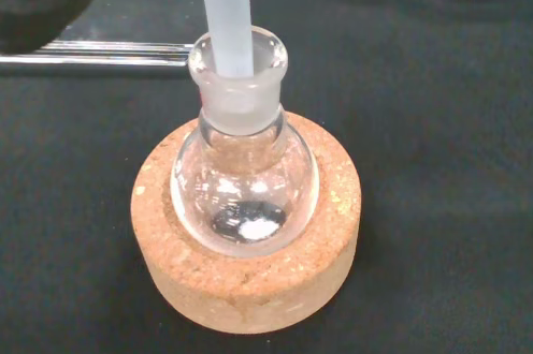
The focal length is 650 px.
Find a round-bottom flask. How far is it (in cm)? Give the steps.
Position in the image: (245, 173)
Edge pixels: (178, 153), (297, 135)
Size in the image = sqrt((297 - 178)**2 + (153 - 135)**2) = 120 px
True size ~ 3.9 cm
Distance from the camera = focal length * true size / size in the image = 650 * 3.9 / 120 = 21.1 cm
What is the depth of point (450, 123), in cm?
27.7
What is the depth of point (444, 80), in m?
0.292
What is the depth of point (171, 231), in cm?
21.2
